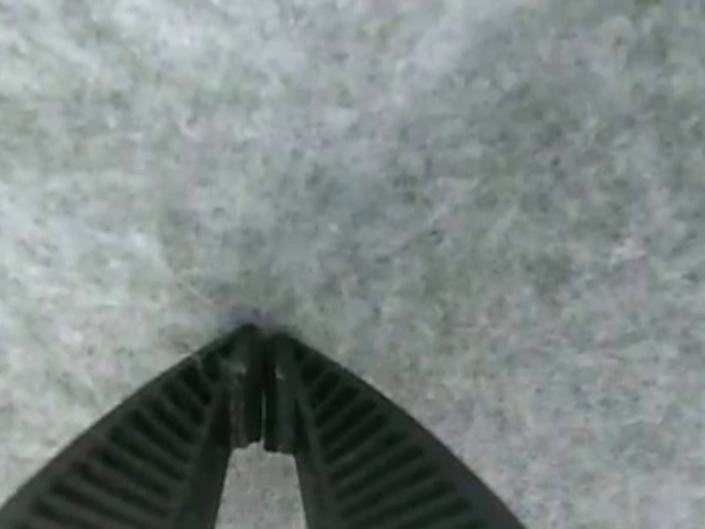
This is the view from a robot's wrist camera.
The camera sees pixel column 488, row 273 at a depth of 12 centimeters.
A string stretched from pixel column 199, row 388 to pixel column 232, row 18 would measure 5 centimeters.
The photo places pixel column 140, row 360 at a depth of 12 centimeters.
